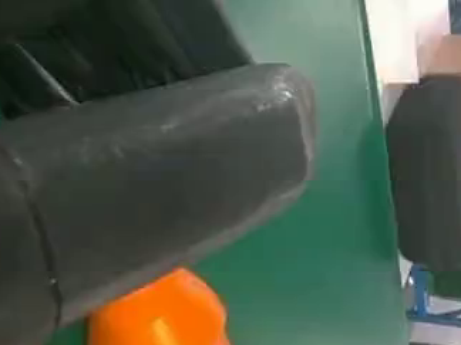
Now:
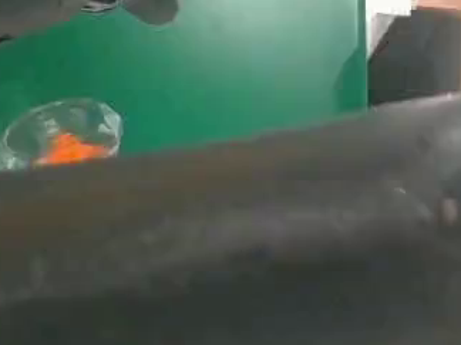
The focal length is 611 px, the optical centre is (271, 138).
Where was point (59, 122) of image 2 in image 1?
hidden
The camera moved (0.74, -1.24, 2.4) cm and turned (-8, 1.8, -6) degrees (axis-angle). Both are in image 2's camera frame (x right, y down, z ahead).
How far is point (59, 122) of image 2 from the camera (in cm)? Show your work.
In image 1: hidden, so can't triangulate
Depth by eye ≈ 29.0 cm
